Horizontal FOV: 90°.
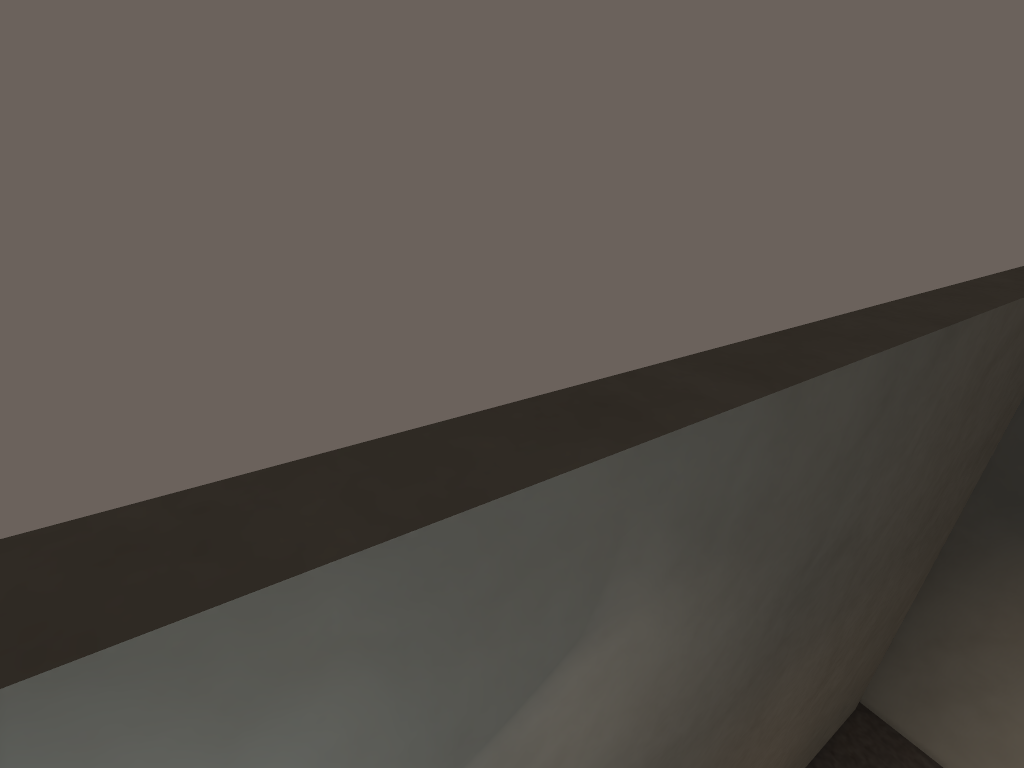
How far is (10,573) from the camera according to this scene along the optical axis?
42.6cm

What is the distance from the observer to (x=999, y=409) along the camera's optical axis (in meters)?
2.143

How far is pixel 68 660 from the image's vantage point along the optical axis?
1.184ft

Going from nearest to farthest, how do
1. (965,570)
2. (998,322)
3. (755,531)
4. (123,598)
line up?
(123,598) < (755,531) < (998,322) < (965,570)

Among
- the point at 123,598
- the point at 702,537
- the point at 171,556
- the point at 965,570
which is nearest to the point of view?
the point at 123,598

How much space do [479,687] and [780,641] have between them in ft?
4.065

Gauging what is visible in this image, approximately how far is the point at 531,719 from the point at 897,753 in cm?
373.7

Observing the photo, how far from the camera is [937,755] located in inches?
121.42

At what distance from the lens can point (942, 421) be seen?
1.625 metres

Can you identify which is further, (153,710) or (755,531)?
(755,531)

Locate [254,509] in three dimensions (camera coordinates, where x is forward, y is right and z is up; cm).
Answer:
(51.5, -26.0, -12.7)

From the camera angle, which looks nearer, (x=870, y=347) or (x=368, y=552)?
(x=368, y=552)

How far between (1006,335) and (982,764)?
2823 mm

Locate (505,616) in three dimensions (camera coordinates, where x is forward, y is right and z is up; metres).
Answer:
(0.646, -0.008, -0.294)

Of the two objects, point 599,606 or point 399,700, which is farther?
point 599,606

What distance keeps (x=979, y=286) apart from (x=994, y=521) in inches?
64.92

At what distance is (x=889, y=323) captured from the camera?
1.258m

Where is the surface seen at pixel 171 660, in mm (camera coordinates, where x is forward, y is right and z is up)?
(404, -270, -219)

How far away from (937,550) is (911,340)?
2.298 meters

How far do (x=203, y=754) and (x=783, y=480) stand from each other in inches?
39.57

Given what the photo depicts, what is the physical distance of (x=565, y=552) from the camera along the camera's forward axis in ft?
2.193

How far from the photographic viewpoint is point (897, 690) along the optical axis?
10.499ft

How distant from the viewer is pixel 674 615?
0.964m
